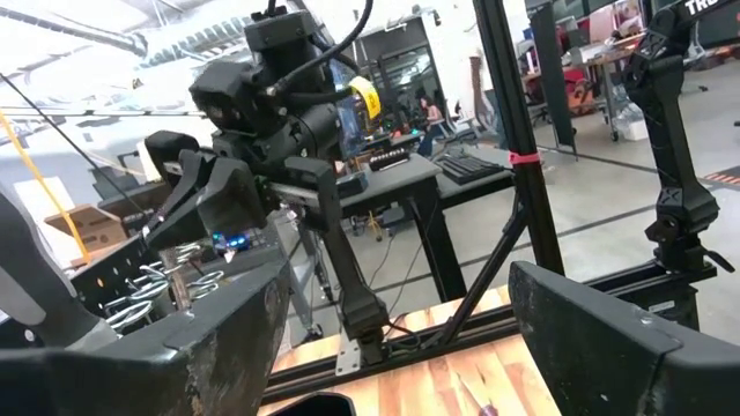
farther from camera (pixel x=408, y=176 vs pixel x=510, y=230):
pixel x=408, y=176
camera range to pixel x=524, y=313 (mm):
99
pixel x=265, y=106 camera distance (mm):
295
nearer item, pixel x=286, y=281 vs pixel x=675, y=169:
pixel x=286, y=281
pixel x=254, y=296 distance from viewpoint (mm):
79
